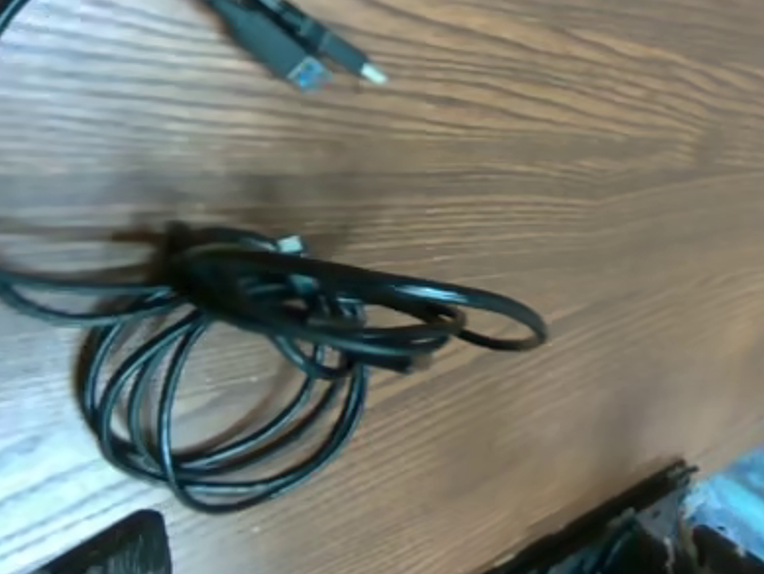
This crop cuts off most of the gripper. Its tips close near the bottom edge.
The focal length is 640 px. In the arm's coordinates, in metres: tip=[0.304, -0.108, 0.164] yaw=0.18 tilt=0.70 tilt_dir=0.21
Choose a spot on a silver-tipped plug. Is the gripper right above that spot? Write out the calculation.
Silver-tipped plug: at (370, 71)
Where the gripper would land: (92, 249)
Gap right in the picture ≈ 0.112 m
Gap up in the picture ≈ 0.054 m
Picture right, in the arm's axes = (cos(yaw), sin(yaw)) = (cos(0.18), sin(0.18)) = (0.984, 0.179)
Picture up, in the arm's axes = (-sin(yaw), cos(yaw)) = (-0.179, 0.984)
Move = gap right × picture right + gap up × picture up = 0.112 × (0.984, 0.179) + 0.054 × (-0.179, 0.984) = (0.101, 0.073) m
Goal = tip + move = (0.304, -0.108) + (0.101, 0.073) = (0.405, -0.035) m
Length of the move = √(0.101² + 0.073²) = 0.125 m
Lined up (within 0.02 m)? 0.125 ≥ 0.02, so no
